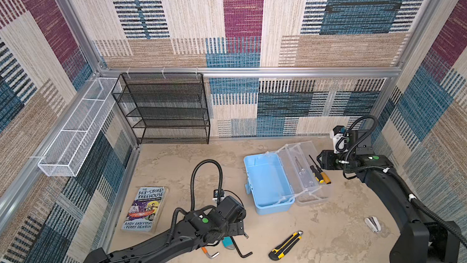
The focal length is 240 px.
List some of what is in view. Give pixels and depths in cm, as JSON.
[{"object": "blue plastic tool box", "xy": [268, 181], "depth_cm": 106.5}, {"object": "small silver screwdriver", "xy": [302, 171], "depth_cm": 95.1}, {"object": "black hex key", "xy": [249, 254], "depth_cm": 86.5}, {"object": "yellow black utility knife", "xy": [278, 253], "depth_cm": 85.4}, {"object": "teal utility knife", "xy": [227, 242], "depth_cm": 88.5}, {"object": "orange hex key", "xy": [204, 249], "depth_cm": 87.2}]
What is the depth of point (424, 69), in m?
0.85
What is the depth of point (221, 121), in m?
1.19
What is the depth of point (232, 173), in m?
1.07
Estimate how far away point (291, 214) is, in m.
0.96
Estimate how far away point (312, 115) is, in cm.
118.6
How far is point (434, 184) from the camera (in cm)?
81.8
